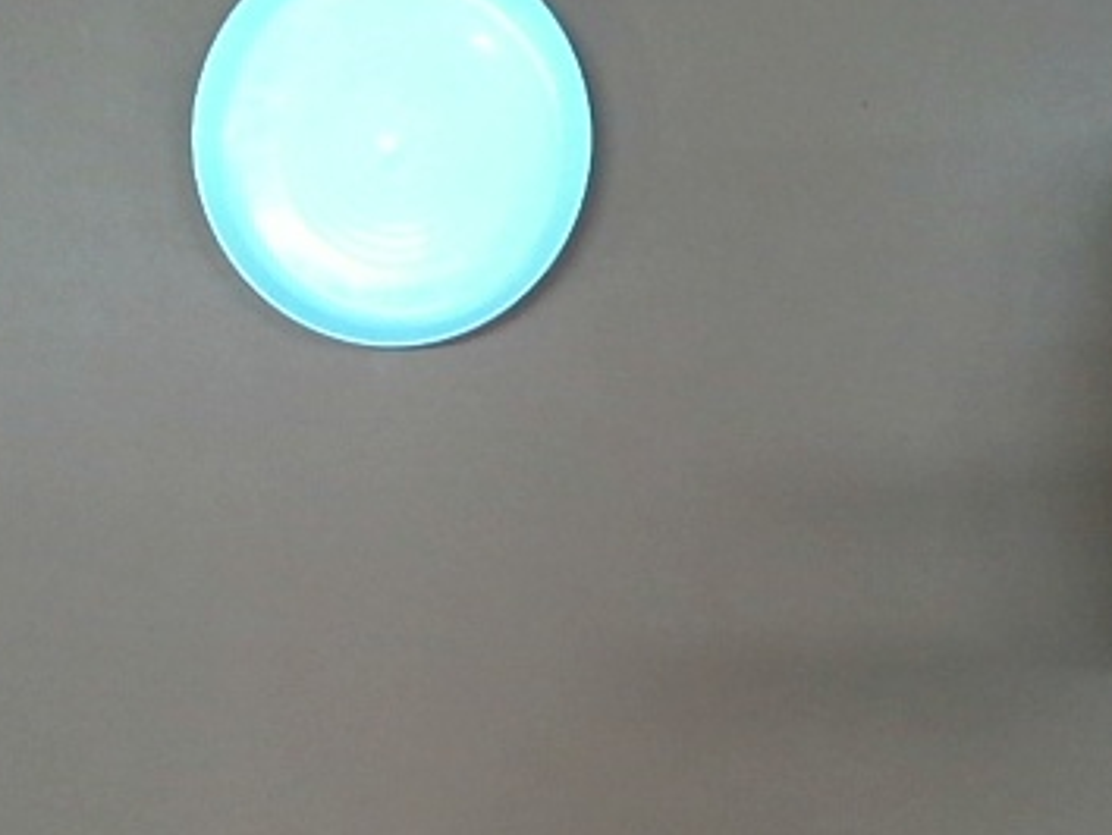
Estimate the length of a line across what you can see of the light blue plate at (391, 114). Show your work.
True size ~ 18.4 cm
Edges: (193, 139), (592, 139)
Apparent size = 592 - 193 = 399 px
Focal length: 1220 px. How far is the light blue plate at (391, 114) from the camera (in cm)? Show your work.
Depth = focal length * true size / apparent size = 1220 * 18.4 / 399 = 56.3 cm
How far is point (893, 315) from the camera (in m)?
0.578
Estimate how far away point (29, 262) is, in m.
0.590
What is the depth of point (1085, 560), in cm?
59.3
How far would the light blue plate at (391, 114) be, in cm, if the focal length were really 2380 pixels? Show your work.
Depth = focal length * true size / apparent size = 2380 * 18.4 / 399 = 109.8 cm
